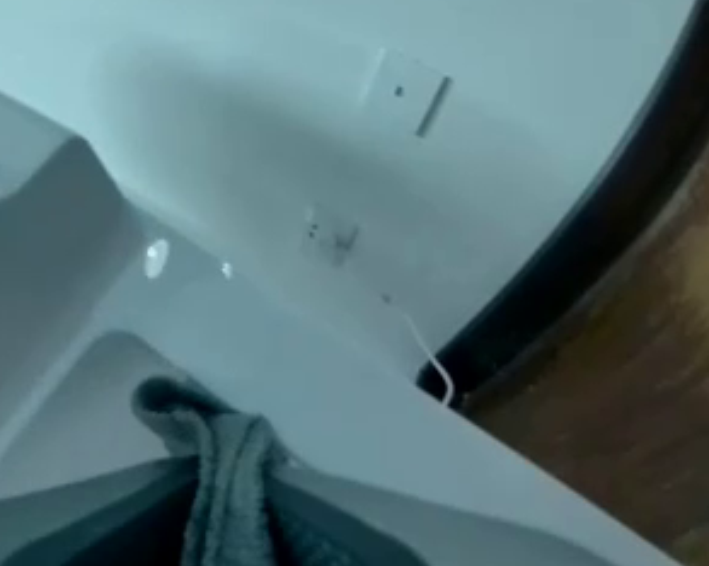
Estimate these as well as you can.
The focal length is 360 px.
Which is closer: the grey cloth at <226, 516>, point <291, 245>?
the grey cloth at <226, 516>
Which is closer: point <228, 533>, point <427, 66>?
point <228, 533>
Which is closer: point <226, 441>, point <514, 327>?
point <226, 441>
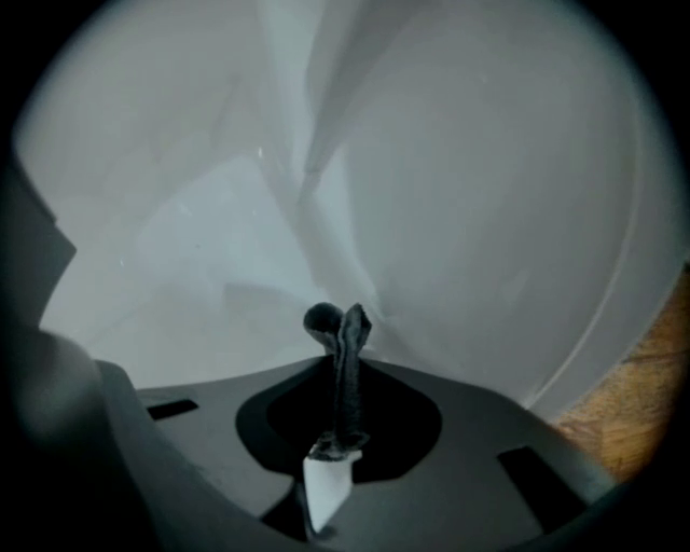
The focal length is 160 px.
Which is closer: the dark cloth at <346, 339>, point <292, 277>?
the dark cloth at <346, 339>
Which is closer: point <320, 280>, the white inner wall at <431, 215>?
the white inner wall at <431, 215>
